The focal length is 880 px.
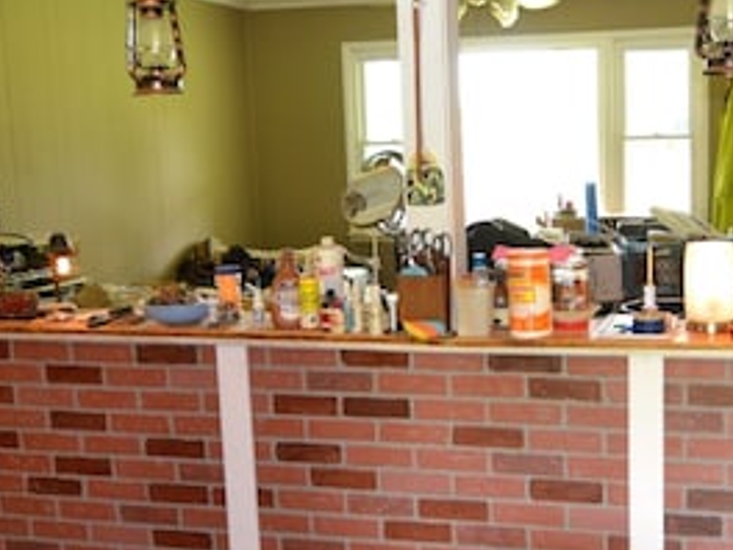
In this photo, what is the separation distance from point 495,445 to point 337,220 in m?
4.51

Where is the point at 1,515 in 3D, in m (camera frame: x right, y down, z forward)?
(-1.02, 0.70, 2.90)

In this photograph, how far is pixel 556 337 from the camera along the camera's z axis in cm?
212

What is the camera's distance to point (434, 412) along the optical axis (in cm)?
229

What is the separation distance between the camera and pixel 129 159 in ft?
17.9

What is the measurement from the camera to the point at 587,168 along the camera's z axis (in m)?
5.87

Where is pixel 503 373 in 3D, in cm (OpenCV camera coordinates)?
(35, 25, 219)

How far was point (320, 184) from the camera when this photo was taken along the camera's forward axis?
663 centimetres

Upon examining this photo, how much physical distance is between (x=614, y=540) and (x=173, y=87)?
1756 millimetres

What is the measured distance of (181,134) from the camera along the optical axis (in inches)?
235

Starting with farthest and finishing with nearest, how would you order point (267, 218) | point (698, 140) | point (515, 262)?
point (267, 218)
point (698, 140)
point (515, 262)

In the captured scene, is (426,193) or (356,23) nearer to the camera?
(426,193)

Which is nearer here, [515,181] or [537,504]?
[537,504]

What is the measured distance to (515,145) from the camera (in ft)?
19.9

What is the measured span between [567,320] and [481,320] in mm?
215

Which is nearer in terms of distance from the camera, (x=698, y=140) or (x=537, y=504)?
(x=537, y=504)

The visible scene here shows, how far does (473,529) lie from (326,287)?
2.47 feet

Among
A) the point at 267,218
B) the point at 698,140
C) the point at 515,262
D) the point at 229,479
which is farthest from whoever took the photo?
the point at 267,218

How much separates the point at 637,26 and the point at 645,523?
4.29 m

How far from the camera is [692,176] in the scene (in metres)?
5.51

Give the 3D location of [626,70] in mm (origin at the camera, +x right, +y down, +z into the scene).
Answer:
(1735, -1373, 5651)

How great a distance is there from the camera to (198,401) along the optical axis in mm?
2553

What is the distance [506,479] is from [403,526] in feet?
1.05
